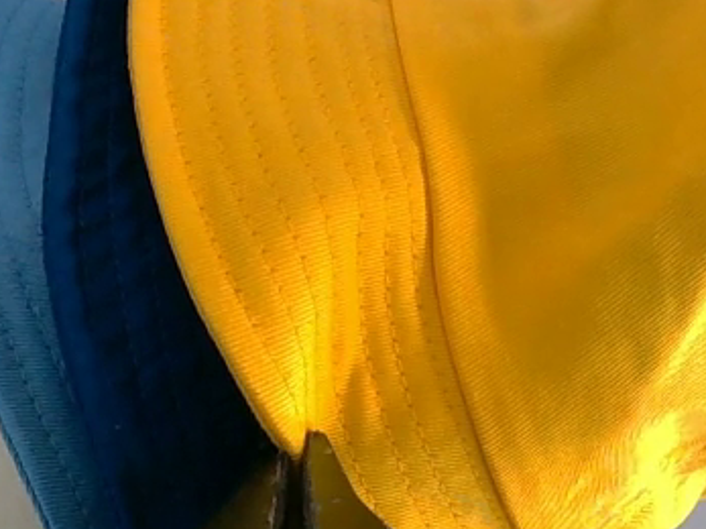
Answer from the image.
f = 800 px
1. From this vantage point, how far off is the surface at column 507, row 314?
(a) 6 in (b) 2 in (c) 10 in (d) 4 in
a
2. Check: the surface at column 654, row 194 nearer than 2.8 in to camera?
(a) Yes (b) No
b
3. Depth reading at the surface at column 414, row 188?
(a) 3 in (b) 12 in (c) 6 in (d) 25 in
c
4. Please identify which of the surface at column 269, row 304 and the surface at column 704, row 525 is nearest the camera.
(a) the surface at column 704, row 525 (b) the surface at column 269, row 304
b
5. Checking: how far is the surface at column 654, row 194 from the surface at column 704, row 525?
(a) 30 in (b) 54 in
a
6. Estimate how far the surface at column 416, row 84 lies from the surface at column 269, row 304 in the physical scene. No need to be exact.
2 in
7. Distance between the surface at column 161, row 145 and the surface at column 507, row 314 please
No need to be exact.
3 in
8. If I'm looking through this camera, how far away is the surface at column 416, row 84?
(a) 11 in (b) 6 in
b
